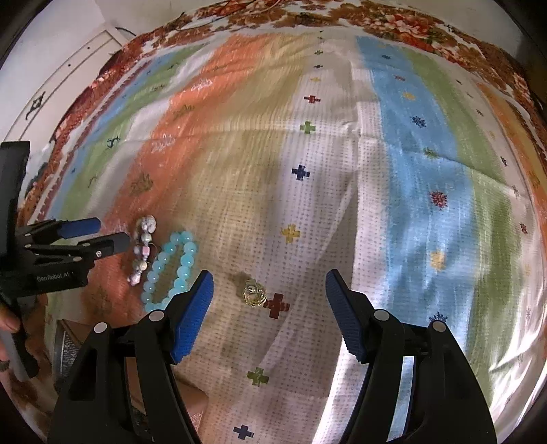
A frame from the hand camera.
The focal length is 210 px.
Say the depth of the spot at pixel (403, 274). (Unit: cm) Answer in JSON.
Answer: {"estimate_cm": 14.3}
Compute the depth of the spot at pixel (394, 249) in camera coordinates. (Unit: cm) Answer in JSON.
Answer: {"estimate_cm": 15.1}
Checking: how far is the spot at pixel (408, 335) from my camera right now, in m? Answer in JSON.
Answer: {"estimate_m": 0.063}
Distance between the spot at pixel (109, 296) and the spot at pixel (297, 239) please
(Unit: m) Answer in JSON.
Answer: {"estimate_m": 0.211}
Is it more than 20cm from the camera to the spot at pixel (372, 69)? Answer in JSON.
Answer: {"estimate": true}
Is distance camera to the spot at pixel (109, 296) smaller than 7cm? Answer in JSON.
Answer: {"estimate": false}
